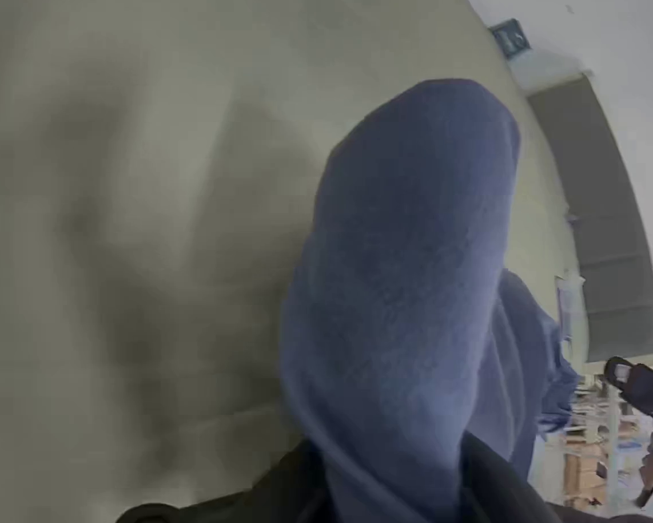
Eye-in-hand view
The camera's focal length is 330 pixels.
depth at point (242, 206)	0.126 m
estimated depth of point (495, 56)	0.755 m
viewer distance to point (208, 48)	0.120 m
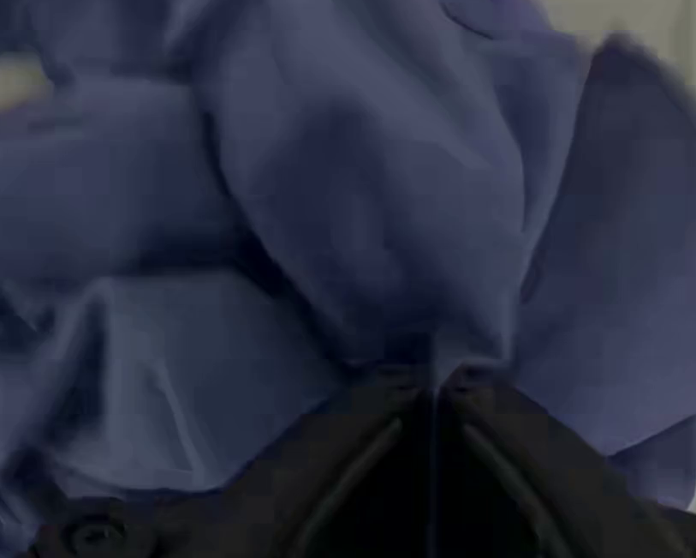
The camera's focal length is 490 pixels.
depth at point (608, 21)	0.196 m
estimated depth of point (48, 43)	0.163 m
viewer distance to point (496, 420)	0.083 m
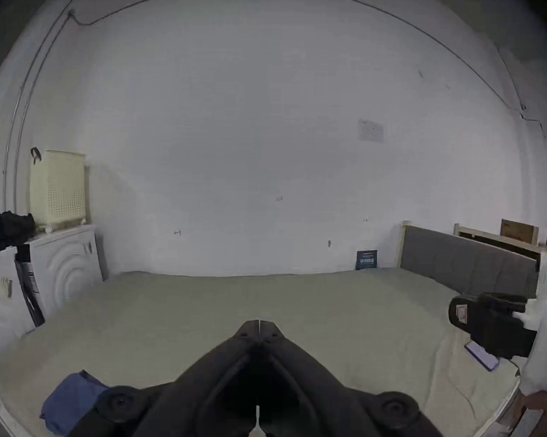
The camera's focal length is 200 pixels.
depth at point (407, 111)	1.287 m
estimated depth of point (360, 370)	0.416 m
viewer distance to point (319, 328)	0.635 m
